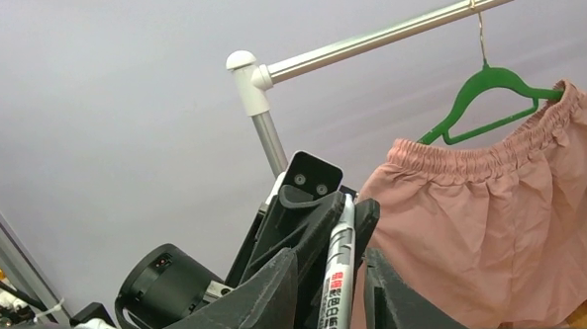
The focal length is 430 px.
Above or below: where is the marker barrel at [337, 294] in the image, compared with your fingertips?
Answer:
below
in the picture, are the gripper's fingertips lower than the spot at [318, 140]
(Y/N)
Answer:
Y
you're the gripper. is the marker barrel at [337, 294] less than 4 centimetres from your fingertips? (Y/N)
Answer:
Y
